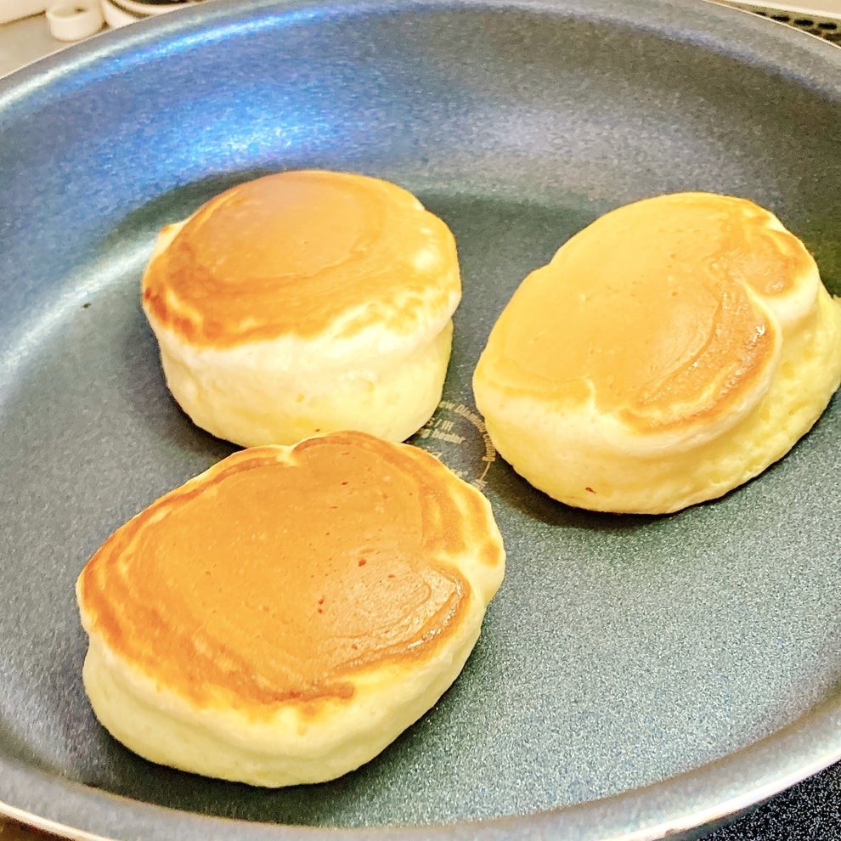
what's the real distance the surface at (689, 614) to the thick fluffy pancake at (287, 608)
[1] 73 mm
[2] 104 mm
2
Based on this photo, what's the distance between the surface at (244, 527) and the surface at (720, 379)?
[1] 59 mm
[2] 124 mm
2
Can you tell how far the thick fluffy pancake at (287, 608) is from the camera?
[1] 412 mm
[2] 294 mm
2
